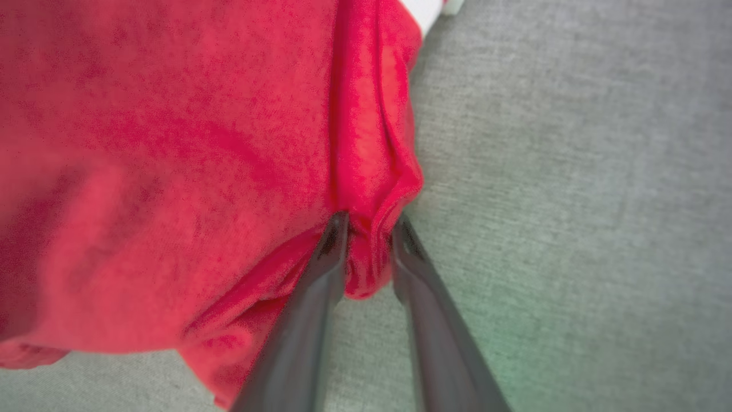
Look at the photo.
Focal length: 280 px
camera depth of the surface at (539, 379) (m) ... 0.094
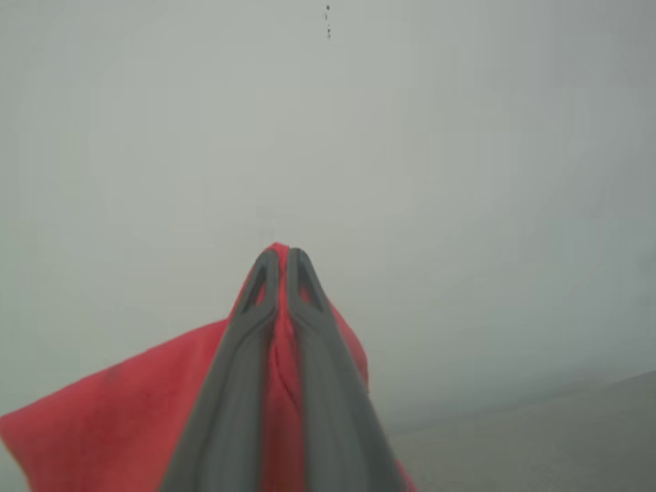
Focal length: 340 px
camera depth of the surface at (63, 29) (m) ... 0.332
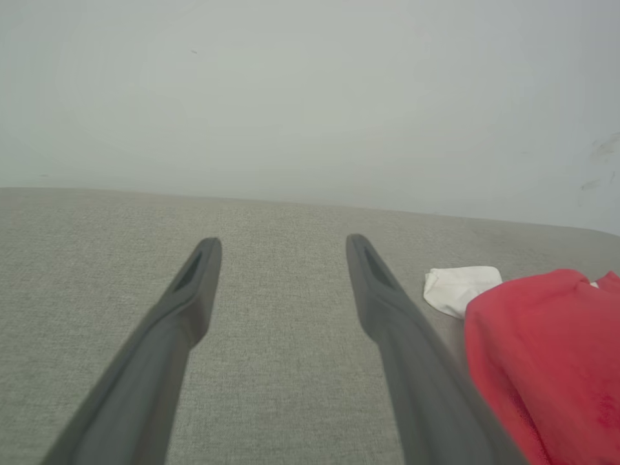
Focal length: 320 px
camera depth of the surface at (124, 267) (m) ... 0.275
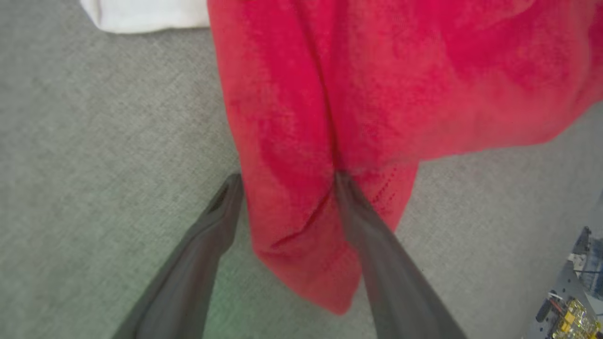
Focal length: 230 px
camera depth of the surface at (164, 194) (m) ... 0.088
